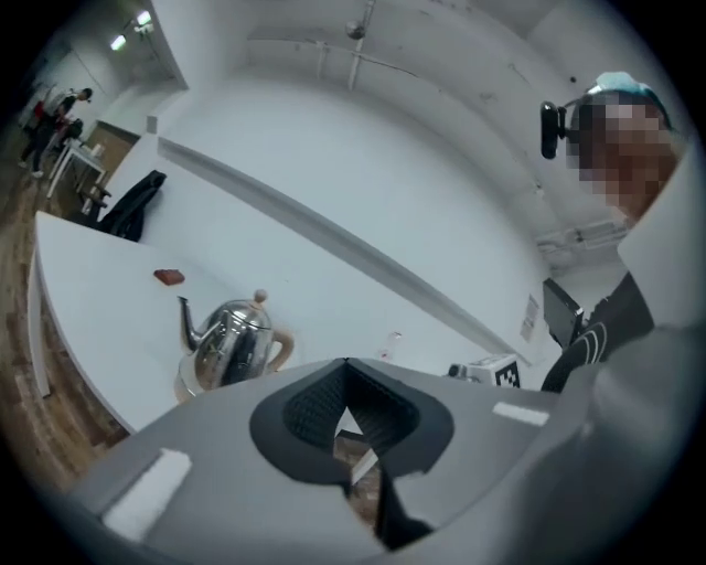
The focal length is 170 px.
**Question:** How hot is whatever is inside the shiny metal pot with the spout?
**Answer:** Can't tell from the photo.

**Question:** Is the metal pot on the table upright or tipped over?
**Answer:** Upright.

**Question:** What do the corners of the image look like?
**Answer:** Black, from the round fisheye view.

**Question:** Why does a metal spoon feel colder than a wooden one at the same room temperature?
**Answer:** Metal conducts heat away from your hand faster than wood does.

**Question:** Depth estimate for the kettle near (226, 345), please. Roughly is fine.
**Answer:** 22 centimetres

